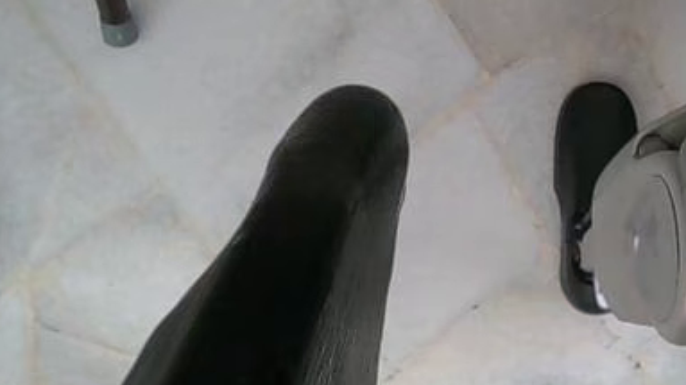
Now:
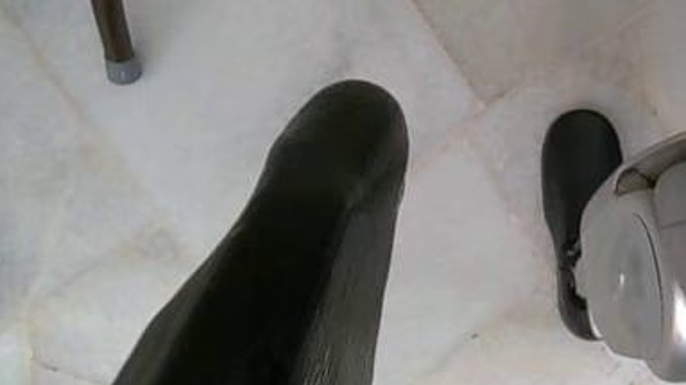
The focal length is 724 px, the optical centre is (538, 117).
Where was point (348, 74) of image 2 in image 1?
[350, 44]
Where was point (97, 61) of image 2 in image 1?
[92, 23]
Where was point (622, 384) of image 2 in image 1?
[620, 356]
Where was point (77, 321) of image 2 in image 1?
[77, 284]
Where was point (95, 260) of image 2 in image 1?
[94, 224]
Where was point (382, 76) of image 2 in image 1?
[385, 46]
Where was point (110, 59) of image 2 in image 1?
[105, 21]
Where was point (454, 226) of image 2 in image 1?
[455, 197]
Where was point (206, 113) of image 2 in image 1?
[205, 78]
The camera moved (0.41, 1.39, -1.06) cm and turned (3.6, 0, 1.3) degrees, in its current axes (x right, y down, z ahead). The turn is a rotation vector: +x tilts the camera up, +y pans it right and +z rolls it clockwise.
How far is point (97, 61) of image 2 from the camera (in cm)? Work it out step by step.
In image 1: (92, 23)
Lens distortion: too large to triangulate
Depth by eye ≈ 57.6 cm
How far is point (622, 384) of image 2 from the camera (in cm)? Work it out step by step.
In image 1: (620, 356)
Lens distortion: small
Without the rotation = (620, 356) rotated by (-3.6, 0, -1.3) degrees = (628, 406)
Parallax in y = 406 - 384 = 22 px
Pixels from centre = 406 - 117 = 289 px
Depth = (focal length · move down - pixels from centre · move ahead) / parallax = (724 · 1.39 - 289 · (-1.06)) / 22 = (1006.36 - (-306.34)) / 22 = 1312.7 / 22 = 59.7 cm
